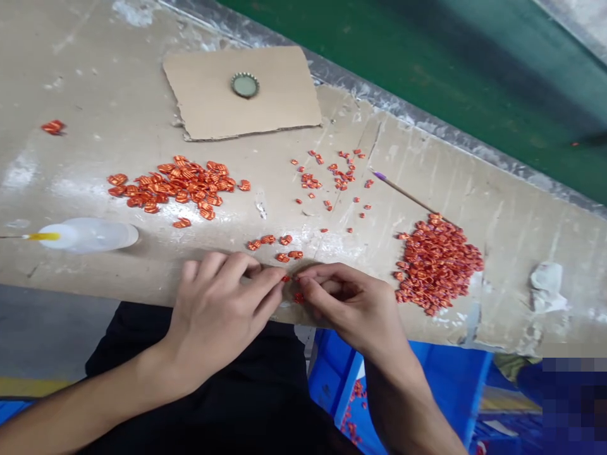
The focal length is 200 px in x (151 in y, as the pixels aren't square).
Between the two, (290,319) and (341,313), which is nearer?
(341,313)

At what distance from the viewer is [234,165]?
22.0 cm

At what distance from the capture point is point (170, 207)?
189mm

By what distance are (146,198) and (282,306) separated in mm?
227

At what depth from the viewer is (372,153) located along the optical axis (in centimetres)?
30.4

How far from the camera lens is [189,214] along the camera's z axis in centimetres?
19.7

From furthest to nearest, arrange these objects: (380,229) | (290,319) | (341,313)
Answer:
(380,229), (290,319), (341,313)

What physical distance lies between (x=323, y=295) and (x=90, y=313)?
3.949ft

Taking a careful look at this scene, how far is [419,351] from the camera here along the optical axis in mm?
688

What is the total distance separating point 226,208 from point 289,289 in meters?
0.155

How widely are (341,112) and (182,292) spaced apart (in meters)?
0.345

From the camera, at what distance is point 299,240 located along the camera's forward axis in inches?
9.95

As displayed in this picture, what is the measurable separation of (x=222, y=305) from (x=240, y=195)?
0.504ft

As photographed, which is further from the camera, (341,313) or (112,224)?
(341,313)

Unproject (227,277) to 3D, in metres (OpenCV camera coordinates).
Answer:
(-0.071, 0.062, 0.171)

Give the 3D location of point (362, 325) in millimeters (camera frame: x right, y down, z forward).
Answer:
(53, 122, 197)

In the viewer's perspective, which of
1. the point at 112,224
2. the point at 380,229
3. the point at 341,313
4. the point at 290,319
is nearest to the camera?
the point at 112,224

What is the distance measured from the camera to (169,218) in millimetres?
186

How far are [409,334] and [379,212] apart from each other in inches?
10.06

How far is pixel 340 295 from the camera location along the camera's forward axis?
25.0 cm

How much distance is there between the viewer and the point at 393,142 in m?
0.319

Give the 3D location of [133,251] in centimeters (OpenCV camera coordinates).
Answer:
(-17.3, 3.3, 17.0)
